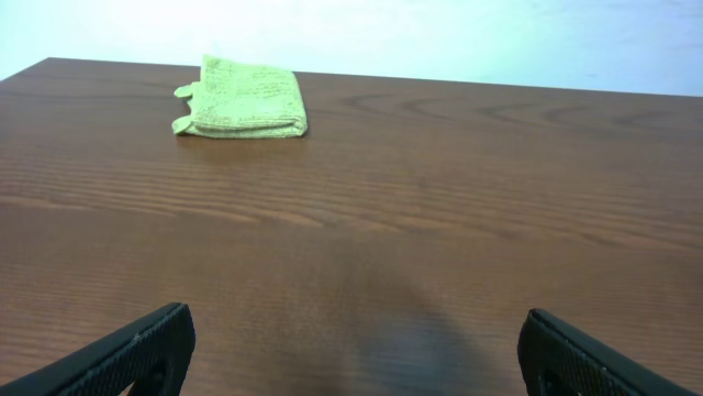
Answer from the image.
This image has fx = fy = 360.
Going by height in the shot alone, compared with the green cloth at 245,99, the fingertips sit lower.
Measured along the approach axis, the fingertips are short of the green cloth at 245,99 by 37.3 cm.
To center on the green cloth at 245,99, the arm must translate left.
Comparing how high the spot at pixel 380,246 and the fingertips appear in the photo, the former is higher.
